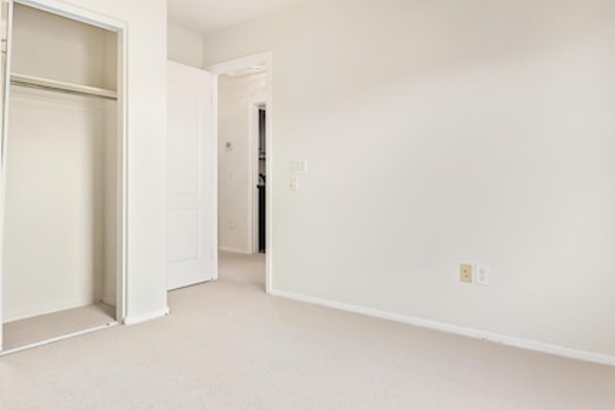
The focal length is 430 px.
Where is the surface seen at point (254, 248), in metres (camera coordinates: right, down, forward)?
(-0.75, 0.60, 6.31)

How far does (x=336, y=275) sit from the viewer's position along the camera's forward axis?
140 inches

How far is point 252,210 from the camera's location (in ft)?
20.6

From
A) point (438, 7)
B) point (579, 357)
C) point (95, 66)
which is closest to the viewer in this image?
point (579, 357)

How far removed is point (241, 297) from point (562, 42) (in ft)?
10.2

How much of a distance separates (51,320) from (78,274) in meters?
0.44

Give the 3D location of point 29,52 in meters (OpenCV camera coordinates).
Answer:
(-1.98, -1.10, 3.17)

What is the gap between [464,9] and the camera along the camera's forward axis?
2761mm

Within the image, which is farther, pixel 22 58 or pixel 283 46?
pixel 283 46

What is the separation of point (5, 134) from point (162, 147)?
97 centimetres

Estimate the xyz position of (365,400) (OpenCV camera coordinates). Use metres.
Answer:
(0.27, 0.90, 2.05)

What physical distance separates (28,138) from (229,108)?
3.49 metres

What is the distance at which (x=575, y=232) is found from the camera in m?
2.42

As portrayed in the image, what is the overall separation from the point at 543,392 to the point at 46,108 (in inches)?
146

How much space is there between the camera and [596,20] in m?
2.28

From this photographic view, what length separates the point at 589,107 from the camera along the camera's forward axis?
7.64ft

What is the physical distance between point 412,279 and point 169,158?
2.50 m

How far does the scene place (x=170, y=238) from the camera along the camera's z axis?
4165 mm

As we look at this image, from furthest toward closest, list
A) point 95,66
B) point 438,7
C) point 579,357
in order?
point 95,66 → point 438,7 → point 579,357

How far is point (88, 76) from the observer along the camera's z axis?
11.4ft

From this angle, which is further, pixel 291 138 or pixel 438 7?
pixel 291 138

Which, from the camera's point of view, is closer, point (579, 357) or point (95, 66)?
point (579, 357)

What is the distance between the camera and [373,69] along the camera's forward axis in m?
3.24
